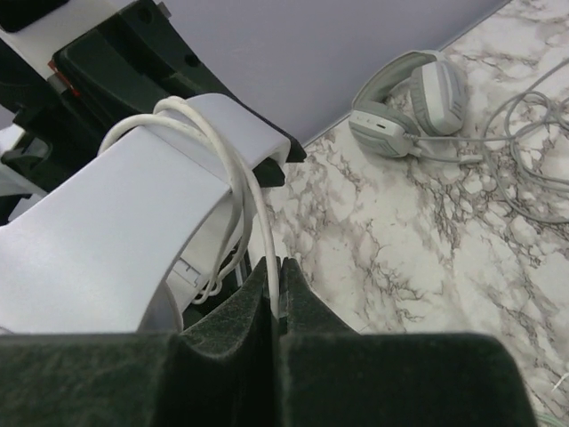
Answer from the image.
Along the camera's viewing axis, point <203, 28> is 25 inches out.
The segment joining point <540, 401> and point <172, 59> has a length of 16 inches.
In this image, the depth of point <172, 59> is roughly 8 inches.
